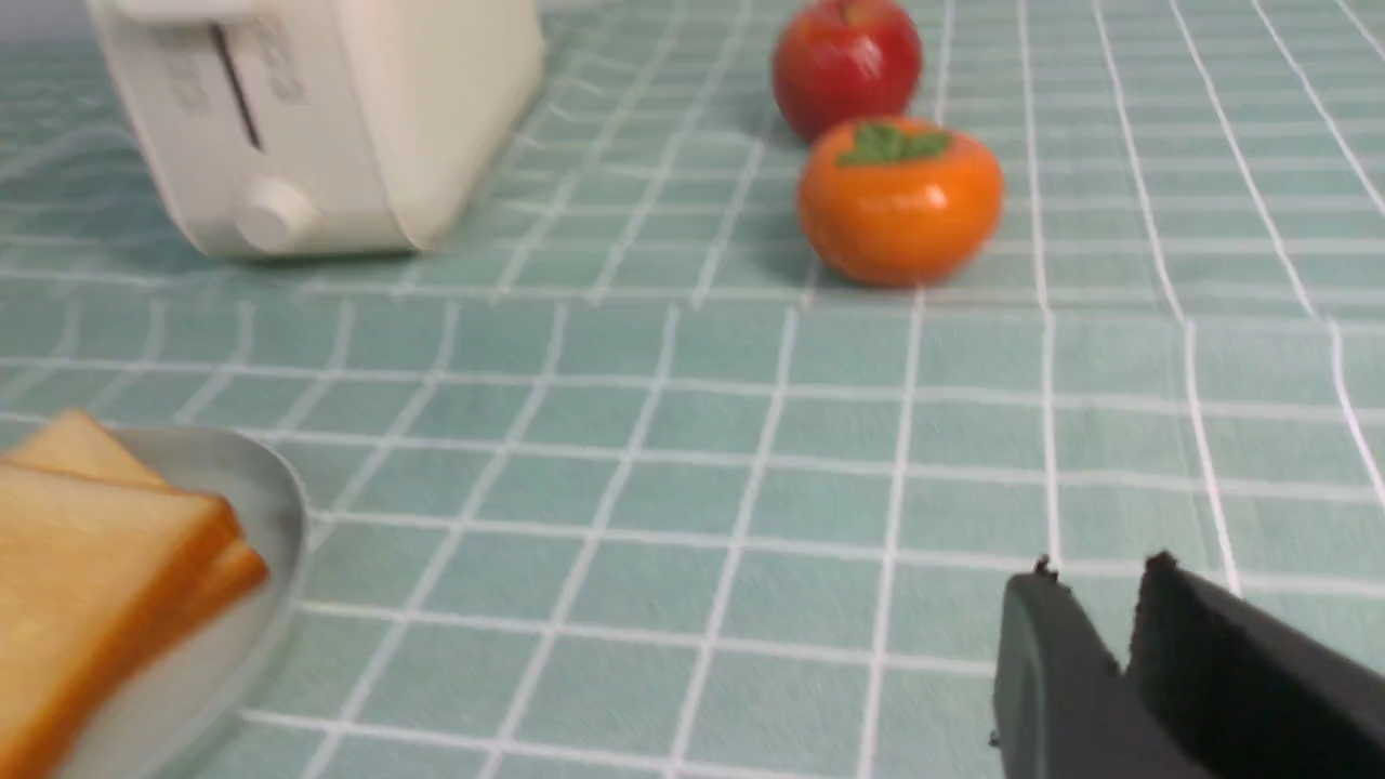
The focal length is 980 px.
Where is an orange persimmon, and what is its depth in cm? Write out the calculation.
Location: (901, 185)
Opposite edges: (797, 201), (1002, 201)
Span in pixels = 1002 − 797 = 205 px
True span ≈ 8.2 cm
Depth = focal length × true span / span in pixels = 980 × 8.2 / 205 = 39.2 cm
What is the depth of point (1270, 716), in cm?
8.1
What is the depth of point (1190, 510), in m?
0.309
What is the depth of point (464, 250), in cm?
49.3
